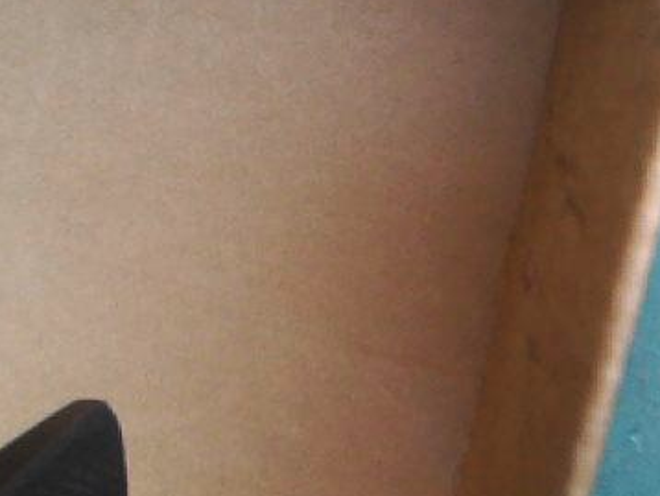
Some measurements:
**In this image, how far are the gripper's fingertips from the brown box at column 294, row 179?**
The gap is 97 mm.

